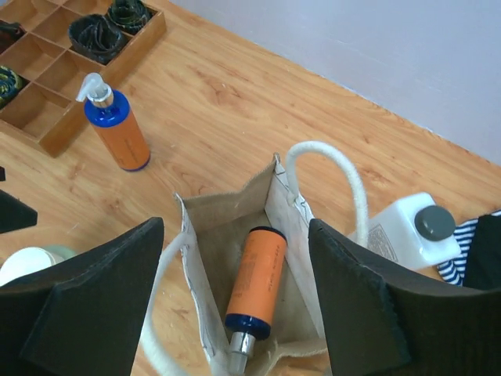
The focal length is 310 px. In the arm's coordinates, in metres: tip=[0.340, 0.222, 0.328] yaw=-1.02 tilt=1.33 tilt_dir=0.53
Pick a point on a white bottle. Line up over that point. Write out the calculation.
White bottle: at (411, 233)
Where the gripper would land: (226, 298)
Error right in the image: about 0.189 m
Error up in the image: about 0.047 m
Image right, in the arm's axes = (cos(yaw), sin(yaw)) = (cos(-1.02), sin(-1.02)) = (0.523, -0.852)
Image up, in the arm's axes = (-sin(yaw), cos(yaw)) = (0.852, 0.523)
Move = error right * image right + error up * image up = 0.189 * (0.523, -0.852) + 0.047 * (0.852, 0.523) = (0.139, -0.136) m
New position = tip + move = (0.340, 0.222) + (0.139, -0.136) = (0.479, 0.086) m
Distance to move = sqrt(0.139^2 + (-0.136)^2) = 0.194 m
Lined up before the move (within 0.02 m)? 0.194 >= 0.02, so no
